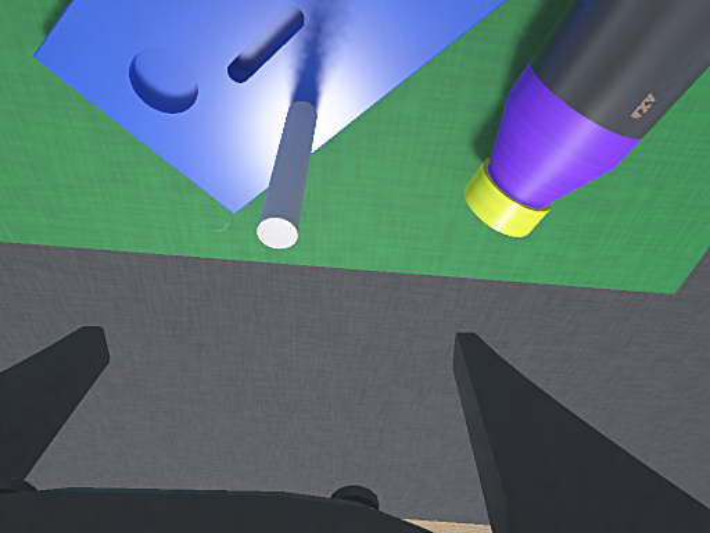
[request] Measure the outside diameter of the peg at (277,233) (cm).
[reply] 1.1
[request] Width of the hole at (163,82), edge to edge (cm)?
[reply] 2.4
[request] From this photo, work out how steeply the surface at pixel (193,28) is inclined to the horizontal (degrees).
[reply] 0
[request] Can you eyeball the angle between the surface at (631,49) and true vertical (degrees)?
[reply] 63
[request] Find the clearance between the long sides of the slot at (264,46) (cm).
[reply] 0.8
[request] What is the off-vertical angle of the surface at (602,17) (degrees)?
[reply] 32
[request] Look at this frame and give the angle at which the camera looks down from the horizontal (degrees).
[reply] 46
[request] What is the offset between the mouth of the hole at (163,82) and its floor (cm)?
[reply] 0.7
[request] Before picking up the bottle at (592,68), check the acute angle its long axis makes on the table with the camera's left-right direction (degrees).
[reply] 66
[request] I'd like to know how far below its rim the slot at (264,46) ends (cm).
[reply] 0.9
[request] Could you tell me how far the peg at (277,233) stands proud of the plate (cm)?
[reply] 6.6
